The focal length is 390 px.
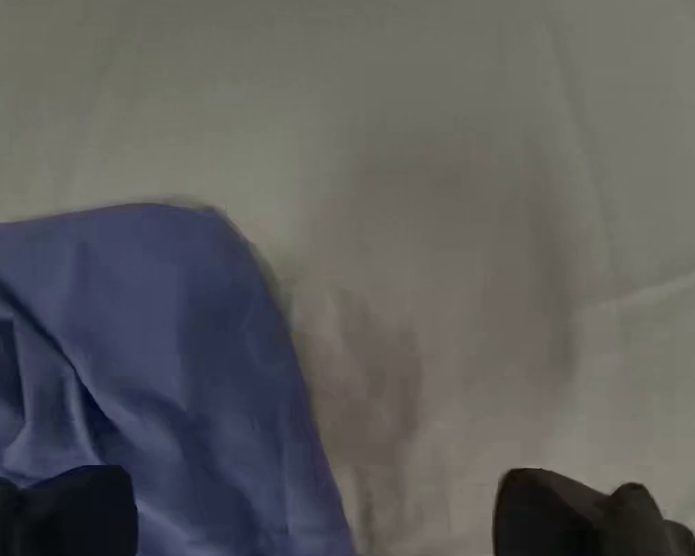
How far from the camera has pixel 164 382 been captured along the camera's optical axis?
0.460ft

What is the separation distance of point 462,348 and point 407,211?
0.188 ft

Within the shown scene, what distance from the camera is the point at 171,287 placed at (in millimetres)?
152

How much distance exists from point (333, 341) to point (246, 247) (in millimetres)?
52

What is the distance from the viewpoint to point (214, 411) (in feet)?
0.446

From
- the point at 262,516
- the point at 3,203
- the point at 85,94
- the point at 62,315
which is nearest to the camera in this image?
the point at 262,516

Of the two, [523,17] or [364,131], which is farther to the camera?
[523,17]

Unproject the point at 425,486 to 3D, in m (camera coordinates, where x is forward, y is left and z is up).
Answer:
(0.124, -0.028, -0.072)

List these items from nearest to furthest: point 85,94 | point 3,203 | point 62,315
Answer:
point 62,315
point 3,203
point 85,94

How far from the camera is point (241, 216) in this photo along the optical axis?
0.524 ft

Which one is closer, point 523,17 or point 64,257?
point 64,257

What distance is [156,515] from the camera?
4.88 inches

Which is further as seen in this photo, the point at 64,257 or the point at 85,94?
the point at 85,94

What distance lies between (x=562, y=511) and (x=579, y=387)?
78 millimetres

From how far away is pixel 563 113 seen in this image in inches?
6.54

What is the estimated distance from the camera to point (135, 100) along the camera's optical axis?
19.0 cm

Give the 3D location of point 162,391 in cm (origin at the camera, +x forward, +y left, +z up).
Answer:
(13.9, 7.2, -4.5)

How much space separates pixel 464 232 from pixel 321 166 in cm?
6.6

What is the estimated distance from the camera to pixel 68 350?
0.472 ft

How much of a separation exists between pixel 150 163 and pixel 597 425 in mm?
228

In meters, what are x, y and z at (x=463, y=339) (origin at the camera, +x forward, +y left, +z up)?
(0.139, -0.042, -0.022)

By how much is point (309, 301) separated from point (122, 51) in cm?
22.1

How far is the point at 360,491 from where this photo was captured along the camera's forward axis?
0.410 feet
